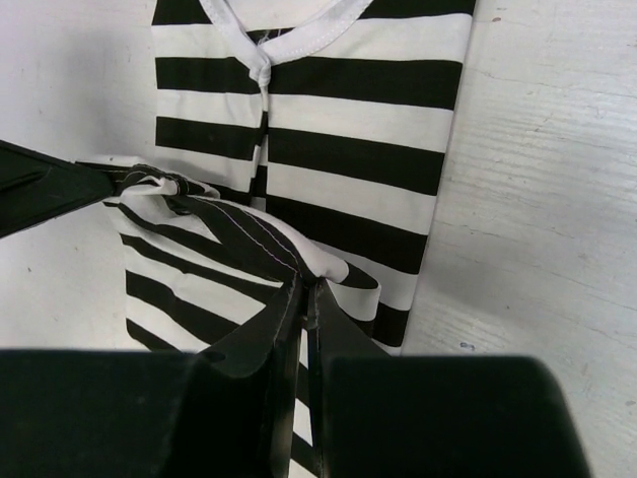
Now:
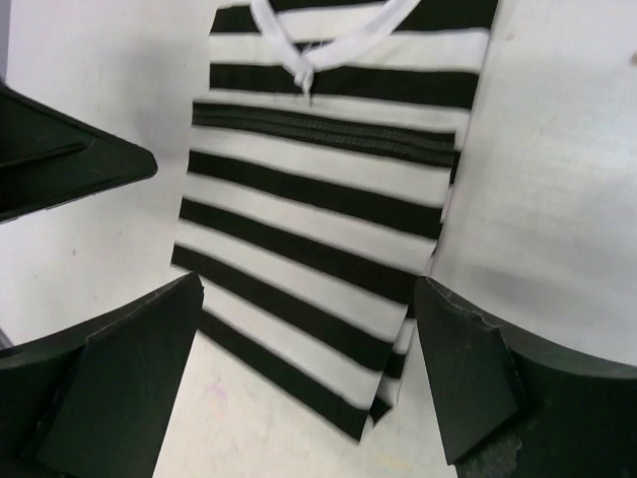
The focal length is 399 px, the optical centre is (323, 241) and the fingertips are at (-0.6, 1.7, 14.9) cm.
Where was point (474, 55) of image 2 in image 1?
[455, 42]
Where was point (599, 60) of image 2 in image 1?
[603, 44]
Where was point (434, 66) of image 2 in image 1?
[410, 55]
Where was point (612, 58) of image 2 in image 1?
[617, 41]
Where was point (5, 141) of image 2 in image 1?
out of view
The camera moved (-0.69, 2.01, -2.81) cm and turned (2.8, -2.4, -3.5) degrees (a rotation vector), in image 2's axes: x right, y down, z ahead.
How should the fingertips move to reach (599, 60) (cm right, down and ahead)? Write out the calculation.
Same point in image 1: (603, 44)
Lens distortion: small
Without the rotation = (603, 44) rotated by (-2.8, 2.4, 3.5) degrees = (633, 80)
Disparity in x = 633 − 599 = 34 px
Pixels from centre = 633 − 323 = 310 px
Depth = (focal length × move right − pixels from centre × move ahead) ÷ disparity = (399 × (-0.69) − 310 × (-2.81)) ÷ 34 = (-275.31 − (-871.1)) ÷ 34 = 595.79 ÷ 34 = 17.5 cm
Right of the camera ≈ 12.3 cm
Down from the camera ≈ -8.1 cm
From the fingertips = (right, down, depth) − fingertips = (12.3, -8.1, 17.5) − (-0.6, 1.7, 14.9) = (12.9, -9.8, 2.6) cm
Between the fingers? no
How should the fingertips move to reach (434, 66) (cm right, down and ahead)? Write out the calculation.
Same point in image 1: (410, 55)
Lens distortion: small
Without the rotation = (410, 55) rotated by (-2.8, 2.4, 3.5) degrees = (436, 82)
Disparity in y = 82 − 66 = 16 px
Pixels from centre = 82 − 241 = -159 px
Depth = (focal length × move down − pixels from centre × move ahead) ÷ disparity = (399 × 2.01 − (-159) × (-2.81)) ÷ 16 = (801.99 − 446.79) ÷ 16 = 355.2 ÷ 16 = 22.2 cm
Right of the camera = (x − centre x) × depth ÷ focal length = (434 − 323) × 22.2 ÷ 399 = 6.2 cm
Down from the camera = (y − centre y) × depth ÷ focal length = (66 − 241) × 22.2 ÷ 399 = -9.7 cm
From the fingertips = (right, down, depth) − fingertips = (6.2, -9.7, 22.2) − (-0.6, 1.7, 14.9) = (6.8, -11.4, 7.3) cm
Between the fingers? no
